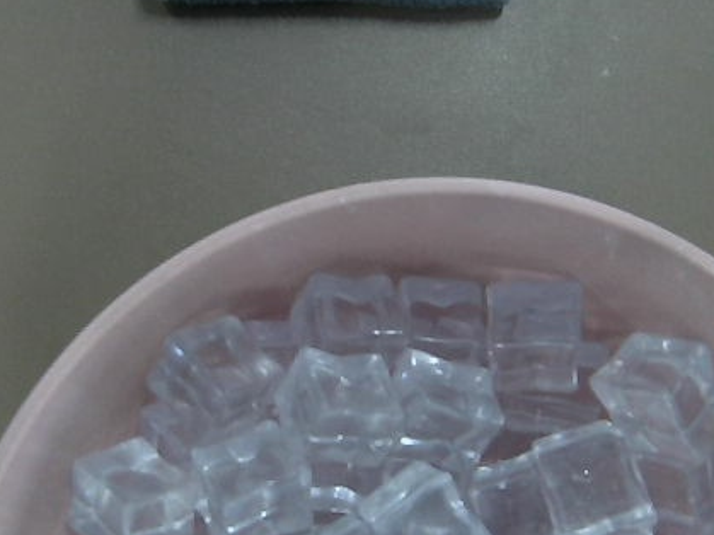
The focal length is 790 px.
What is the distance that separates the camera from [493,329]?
197 millimetres

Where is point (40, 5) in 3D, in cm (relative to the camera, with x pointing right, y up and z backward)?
(-10.8, 8.9, -26.4)

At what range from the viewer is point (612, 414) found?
7.77 inches

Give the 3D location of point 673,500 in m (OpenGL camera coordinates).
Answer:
(0.078, -0.058, -0.200)

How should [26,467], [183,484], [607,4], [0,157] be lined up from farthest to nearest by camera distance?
[607,4], [0,157], [183,484], [26,467]

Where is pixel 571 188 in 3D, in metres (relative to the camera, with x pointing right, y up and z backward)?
(0.072, 0.027, -0.273)

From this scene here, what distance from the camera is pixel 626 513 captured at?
0.655ft

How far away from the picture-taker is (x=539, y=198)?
0.172m

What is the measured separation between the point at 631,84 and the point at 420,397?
152 millimetres

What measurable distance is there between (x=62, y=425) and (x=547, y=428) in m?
0.117

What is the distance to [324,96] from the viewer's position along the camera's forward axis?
0.269 meters

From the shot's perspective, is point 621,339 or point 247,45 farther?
point 247,45

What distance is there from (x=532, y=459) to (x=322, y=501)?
5.3 cm

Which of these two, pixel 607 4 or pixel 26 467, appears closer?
pixel 26 467

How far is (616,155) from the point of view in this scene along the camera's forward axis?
277mm

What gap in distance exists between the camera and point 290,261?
0.582 ft

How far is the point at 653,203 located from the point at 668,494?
0.111 metres

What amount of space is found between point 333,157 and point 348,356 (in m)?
0.097

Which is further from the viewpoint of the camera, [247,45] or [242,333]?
[247,45]

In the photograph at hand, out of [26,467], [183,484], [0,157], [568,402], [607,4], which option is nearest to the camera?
[26,467]

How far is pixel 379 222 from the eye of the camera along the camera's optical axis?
0.175m

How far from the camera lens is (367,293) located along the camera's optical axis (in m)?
0.194

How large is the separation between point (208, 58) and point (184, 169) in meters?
0.040
